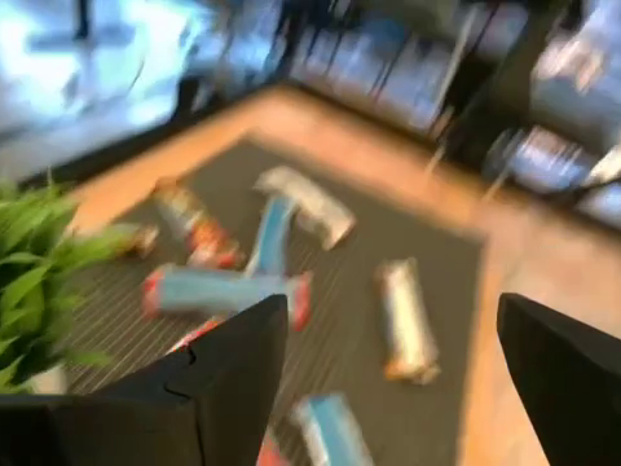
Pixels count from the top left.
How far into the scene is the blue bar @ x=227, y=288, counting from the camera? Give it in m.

Roughly 0.349 m.

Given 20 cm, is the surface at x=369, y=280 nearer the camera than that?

no

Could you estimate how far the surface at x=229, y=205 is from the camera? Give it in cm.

I'd estimate 46.0 cm.

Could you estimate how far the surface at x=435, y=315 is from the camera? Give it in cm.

40.8 cm from the camera.

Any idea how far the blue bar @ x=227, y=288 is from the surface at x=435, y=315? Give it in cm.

Approximately 20.4 cm.

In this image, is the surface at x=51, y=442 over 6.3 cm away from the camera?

no

